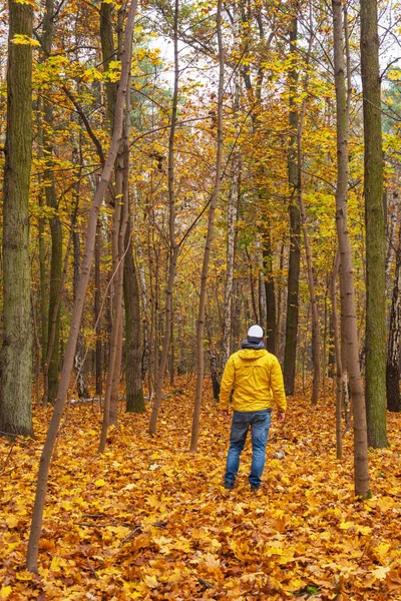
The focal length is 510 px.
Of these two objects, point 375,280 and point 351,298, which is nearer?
point 351,298

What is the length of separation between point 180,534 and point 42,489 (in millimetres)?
1575

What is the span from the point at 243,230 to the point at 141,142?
4561 millimetres

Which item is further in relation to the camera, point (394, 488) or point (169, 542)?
point (394, 488)

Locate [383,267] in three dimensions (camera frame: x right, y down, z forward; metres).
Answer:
(3.16, -0.56, 8.75)

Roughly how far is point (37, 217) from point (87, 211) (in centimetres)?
466

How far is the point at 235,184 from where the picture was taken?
602 inches

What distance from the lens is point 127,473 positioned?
22.4 feet

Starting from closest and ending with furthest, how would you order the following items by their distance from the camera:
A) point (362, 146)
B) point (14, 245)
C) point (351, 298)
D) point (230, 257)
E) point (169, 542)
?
1. point (169, 542)
2. point (351, 298)
3. point (14, 245)
4. point (362, 146)
5. point (230, 257)

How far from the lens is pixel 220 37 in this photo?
311 inches

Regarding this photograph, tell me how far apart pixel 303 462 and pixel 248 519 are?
3.07 m

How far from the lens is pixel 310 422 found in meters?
12.0

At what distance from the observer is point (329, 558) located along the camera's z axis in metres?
4.11

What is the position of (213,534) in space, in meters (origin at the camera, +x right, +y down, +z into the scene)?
(0.12, 2.17, 4.70)

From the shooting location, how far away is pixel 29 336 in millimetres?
8234

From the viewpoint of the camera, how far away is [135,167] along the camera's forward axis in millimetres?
12891

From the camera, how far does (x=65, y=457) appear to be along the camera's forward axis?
7523 mm

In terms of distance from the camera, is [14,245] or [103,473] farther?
[14,245]

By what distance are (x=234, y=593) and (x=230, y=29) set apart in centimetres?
1525

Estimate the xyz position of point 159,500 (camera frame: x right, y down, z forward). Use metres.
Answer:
(-0.46, 2.26, 5.72)

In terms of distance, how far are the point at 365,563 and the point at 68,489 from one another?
135 inches

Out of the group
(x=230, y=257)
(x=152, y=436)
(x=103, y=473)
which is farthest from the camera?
(x=230, y=257)

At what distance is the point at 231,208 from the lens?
14.9m
